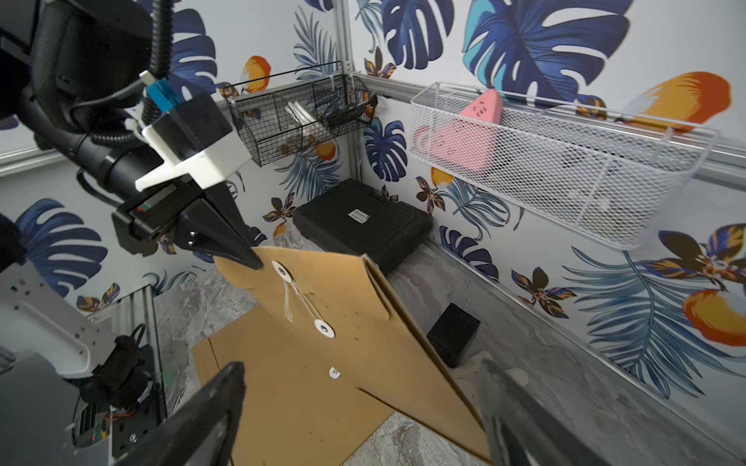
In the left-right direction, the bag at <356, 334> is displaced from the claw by 6 mm to the left.
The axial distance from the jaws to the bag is 81 mm.
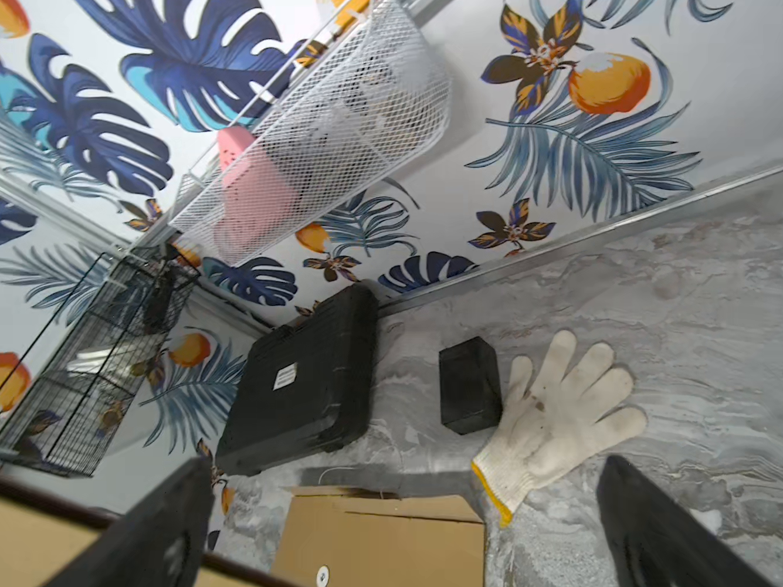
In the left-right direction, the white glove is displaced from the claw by 173 mm to the right.
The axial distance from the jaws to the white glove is 284 mm.
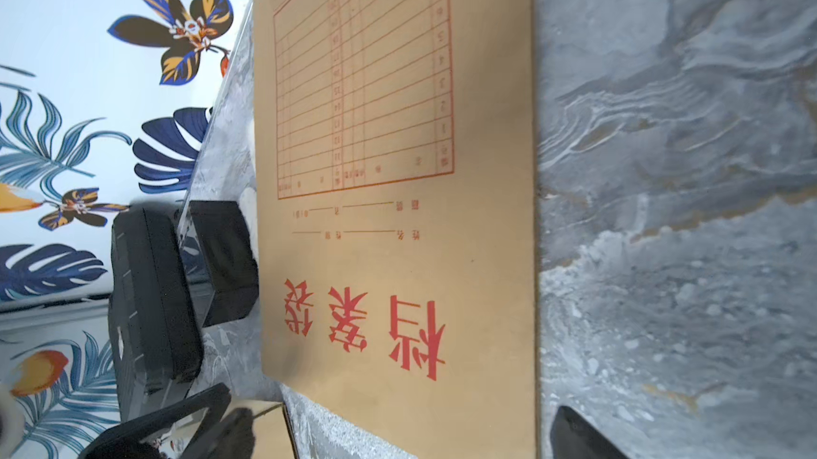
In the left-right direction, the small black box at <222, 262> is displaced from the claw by 176 mm to the left.
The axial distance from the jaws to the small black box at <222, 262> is 200 mm.
